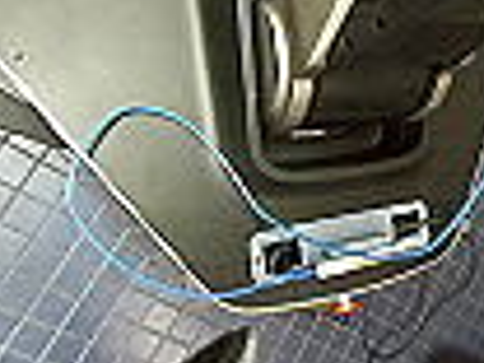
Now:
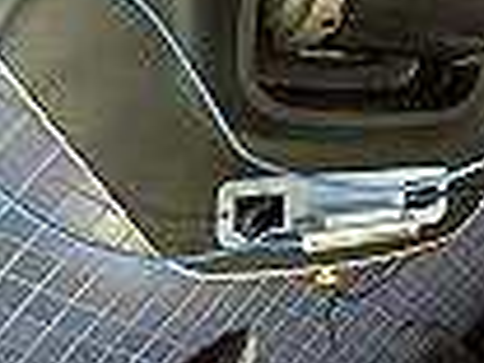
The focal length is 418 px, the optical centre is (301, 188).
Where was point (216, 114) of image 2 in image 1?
[241, 187]
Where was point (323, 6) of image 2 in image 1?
[298, 100]
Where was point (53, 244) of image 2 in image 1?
[112, 338]
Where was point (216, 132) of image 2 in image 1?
[240, 200]
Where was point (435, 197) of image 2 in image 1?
[419, 225]
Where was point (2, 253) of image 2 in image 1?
[70, 352]
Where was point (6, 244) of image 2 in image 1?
[74, 343]
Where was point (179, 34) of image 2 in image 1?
[208, 136]
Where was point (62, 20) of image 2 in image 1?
[135, 140]
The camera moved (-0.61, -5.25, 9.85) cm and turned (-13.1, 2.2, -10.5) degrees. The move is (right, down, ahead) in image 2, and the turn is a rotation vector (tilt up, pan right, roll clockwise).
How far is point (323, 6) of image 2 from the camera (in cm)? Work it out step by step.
Same point in image 1: (298, 100)
Lens distortion: small
Without the rotation = (298, 100) rotated by (13.1, -2.2, 10.5) degrees = (308, -7)
Parallax in x = 308 − 323 = -15 px
Pixels from centre = 308 − 301 = 7 px
Depth = (focal length × move right − pixels from centre × move ahead) ÷ parallax = (418 × (-0.61) − 7 × 9.85) ÷ (-15) = (-254.98 − 68.95) ÷ (-15) = -323.93 ÷ (-15) = 21.6 cm
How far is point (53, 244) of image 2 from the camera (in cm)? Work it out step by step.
Same point in image 1: (112, 338)
Lens distortion: small
Without the rotation = (112, 338) rotated by (13.1, -2.2, 10.5) degrees = (86, 202)
Parallax in y = 202 − 244 = -42 px
Pixels from centre = 202 − 188 = 14 px
Depth = (focal length × move down − pixels from centre × move ahead) ÷ parallax = (418 × (-5.25) − 14 × 9.85) ÷ (-42) = (-2194.5 − 137.9) ÷ (-42) = -2332.4 ÷ (-42) = 55.5 cm
